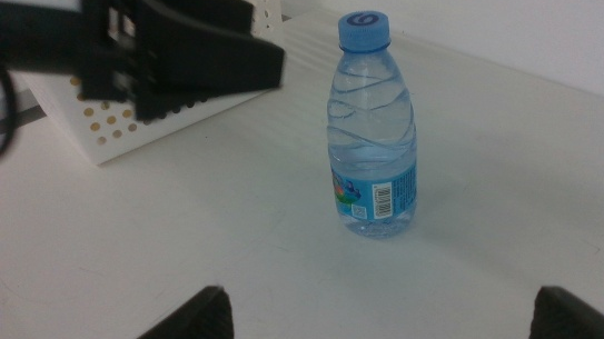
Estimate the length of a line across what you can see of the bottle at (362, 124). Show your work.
Physical size ≈ 5.7 cm
Endpoints: (328, 127), (413, 121)
Apparent size = √((413 − 328)² + (127 − 121)²) = 85 px
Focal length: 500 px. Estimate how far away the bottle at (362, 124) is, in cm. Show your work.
Distance = focal length × physical size ÷ apparent size = 500 × 5.7 ÷ 85 = 33.5 cm
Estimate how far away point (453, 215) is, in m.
0.419
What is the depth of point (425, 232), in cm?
40.5
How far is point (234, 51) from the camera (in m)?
0.233
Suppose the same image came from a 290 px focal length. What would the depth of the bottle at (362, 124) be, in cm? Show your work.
Distance = focal length × physical size ÷ apparent size = 290 × 5.7 ÷ 85 = 19.4 cm
